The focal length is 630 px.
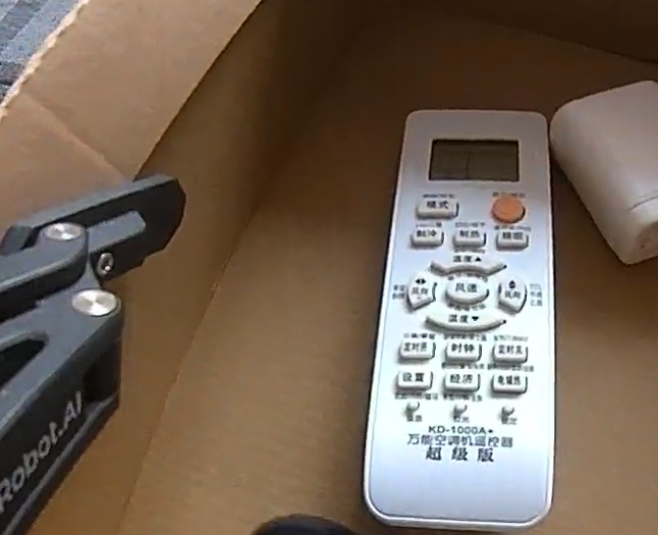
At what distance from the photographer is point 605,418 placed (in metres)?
0.16

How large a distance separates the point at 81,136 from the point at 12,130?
1.8 centimetres

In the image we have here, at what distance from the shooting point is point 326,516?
167 millimetres

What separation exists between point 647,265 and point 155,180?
0.14 metres

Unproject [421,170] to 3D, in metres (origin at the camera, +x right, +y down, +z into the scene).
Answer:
(0.028, -0.031, 0.194)

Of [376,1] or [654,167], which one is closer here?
[654,167]

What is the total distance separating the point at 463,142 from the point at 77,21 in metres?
0.12

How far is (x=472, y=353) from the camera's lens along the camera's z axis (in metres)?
0.15

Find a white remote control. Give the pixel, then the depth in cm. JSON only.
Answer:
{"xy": [463, 324], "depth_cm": 15.9}

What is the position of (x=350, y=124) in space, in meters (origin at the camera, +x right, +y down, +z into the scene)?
(0.007, -0.052, 0.224)

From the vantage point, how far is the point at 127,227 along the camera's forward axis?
129 mm

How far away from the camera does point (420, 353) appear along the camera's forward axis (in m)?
0.16

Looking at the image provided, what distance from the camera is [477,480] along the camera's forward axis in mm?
140

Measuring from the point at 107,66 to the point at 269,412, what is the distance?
109 mm

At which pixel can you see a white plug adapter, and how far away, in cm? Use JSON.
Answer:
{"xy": [642, 171], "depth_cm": 16.4}

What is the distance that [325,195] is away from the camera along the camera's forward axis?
21.3 cm

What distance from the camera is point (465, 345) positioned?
156 millimetres

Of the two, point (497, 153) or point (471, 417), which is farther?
point (497, 153)

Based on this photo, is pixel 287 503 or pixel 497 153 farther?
pixel 497 153
